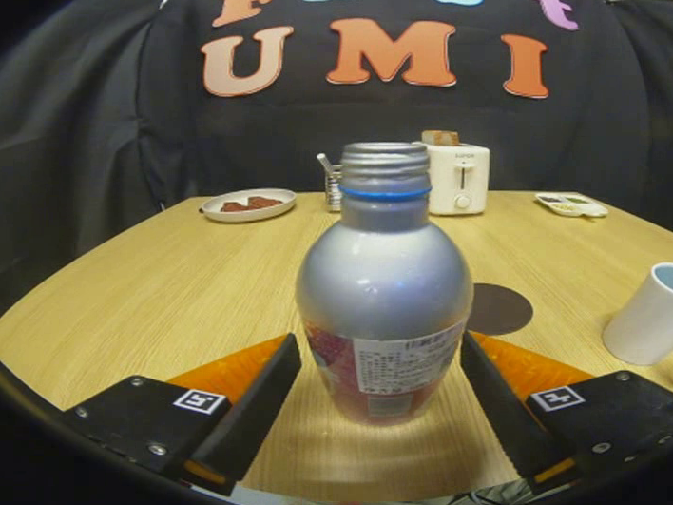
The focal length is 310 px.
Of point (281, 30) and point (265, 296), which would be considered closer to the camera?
point (265, 296)

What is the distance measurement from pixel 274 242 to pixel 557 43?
908 mm

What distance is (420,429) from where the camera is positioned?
14.9cm

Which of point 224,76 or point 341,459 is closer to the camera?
point 341,459

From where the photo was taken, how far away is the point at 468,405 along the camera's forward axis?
160 millimetres

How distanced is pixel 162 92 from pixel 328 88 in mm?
512

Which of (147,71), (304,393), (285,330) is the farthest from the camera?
(147,71)

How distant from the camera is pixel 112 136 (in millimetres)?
693

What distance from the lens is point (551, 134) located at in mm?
610

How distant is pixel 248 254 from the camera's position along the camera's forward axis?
16.14 inches

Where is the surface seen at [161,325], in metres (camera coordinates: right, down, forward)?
(-0.168, 0.081, 0.257)

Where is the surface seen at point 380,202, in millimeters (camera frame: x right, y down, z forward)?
(13, -18, 93)

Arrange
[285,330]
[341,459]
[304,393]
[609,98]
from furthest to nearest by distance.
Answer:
[609,98] → [285,330] → [304,393] → [341,459]

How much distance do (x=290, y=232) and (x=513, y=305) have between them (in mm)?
343

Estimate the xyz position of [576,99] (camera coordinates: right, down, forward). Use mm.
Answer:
(628, -461, 544)

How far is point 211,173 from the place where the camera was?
32.55 inches

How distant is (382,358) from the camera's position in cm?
10.4

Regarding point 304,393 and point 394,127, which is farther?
point 394,127

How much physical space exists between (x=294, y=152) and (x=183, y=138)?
361 millimetres

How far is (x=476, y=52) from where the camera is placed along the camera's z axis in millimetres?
556

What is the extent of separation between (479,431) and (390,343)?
0.11 m

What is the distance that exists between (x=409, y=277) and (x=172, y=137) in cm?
93.2

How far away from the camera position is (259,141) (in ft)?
2.50
